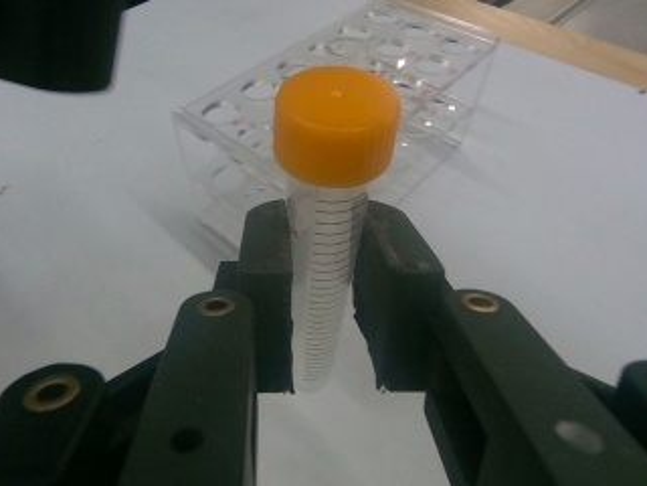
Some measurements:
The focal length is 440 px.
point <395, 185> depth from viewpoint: 259mm.
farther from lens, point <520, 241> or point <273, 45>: Point <273, 45>.
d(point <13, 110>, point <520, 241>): 352mm.
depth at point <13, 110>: 304mm.
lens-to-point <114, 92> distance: 322mm.
